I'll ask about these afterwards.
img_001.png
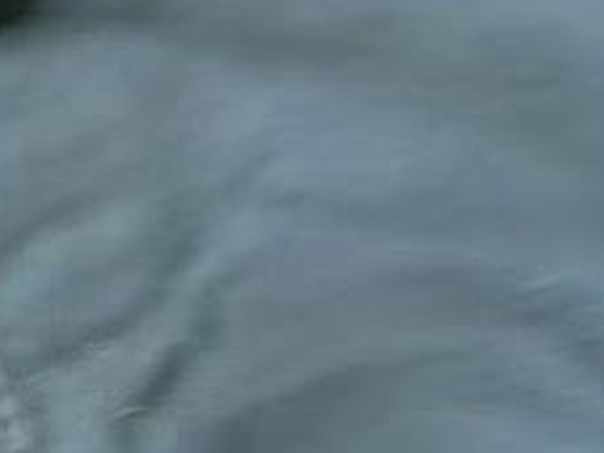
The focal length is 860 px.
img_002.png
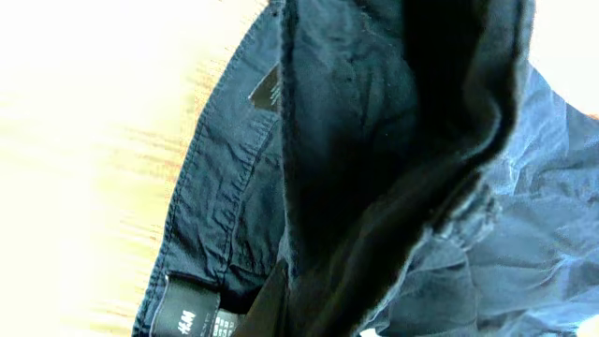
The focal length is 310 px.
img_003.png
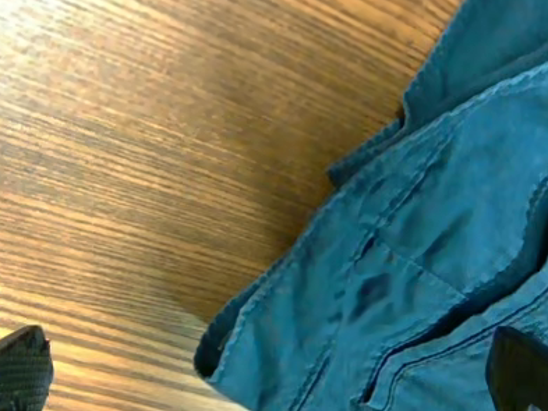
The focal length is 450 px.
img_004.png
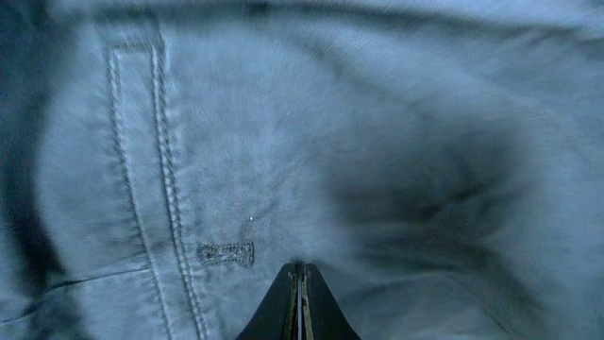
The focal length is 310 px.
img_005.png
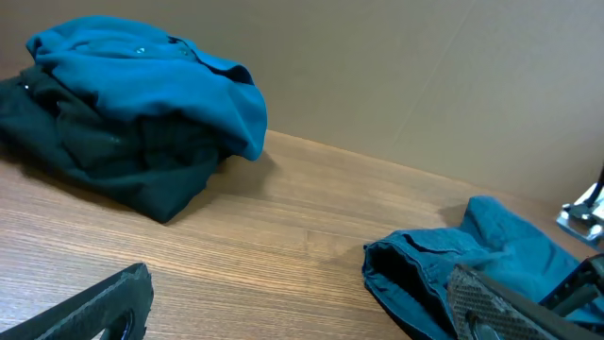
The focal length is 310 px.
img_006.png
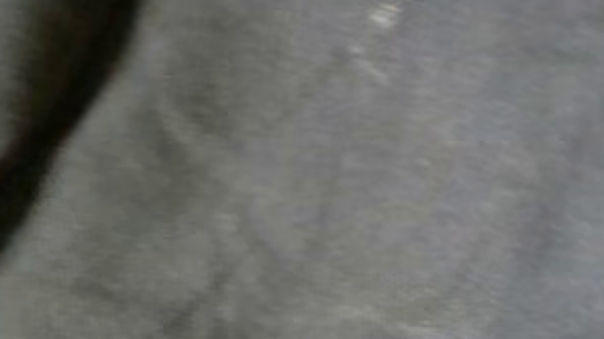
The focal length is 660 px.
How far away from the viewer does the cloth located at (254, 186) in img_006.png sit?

4.3 inches

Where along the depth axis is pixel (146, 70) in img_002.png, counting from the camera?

6.6 inches

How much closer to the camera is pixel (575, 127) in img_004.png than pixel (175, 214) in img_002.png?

3.7 inches

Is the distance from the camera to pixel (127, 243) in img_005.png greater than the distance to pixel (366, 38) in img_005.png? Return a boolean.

false

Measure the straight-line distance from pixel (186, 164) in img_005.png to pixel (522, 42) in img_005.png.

23.7 inches

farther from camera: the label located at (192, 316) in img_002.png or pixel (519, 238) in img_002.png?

pixel (519, 238) in img_002.png

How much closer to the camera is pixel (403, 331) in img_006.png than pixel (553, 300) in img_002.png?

8.5 inches

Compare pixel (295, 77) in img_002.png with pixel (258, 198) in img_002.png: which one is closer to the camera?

pixel (295, 77) in img_002.png

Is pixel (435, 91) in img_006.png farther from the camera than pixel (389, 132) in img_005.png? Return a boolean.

false

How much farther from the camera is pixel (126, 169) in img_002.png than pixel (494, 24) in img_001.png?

2.5 inches

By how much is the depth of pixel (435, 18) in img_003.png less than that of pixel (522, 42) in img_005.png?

15.4 inches

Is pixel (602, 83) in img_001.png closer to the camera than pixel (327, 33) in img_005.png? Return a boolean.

true

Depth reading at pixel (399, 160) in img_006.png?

4.2 inches

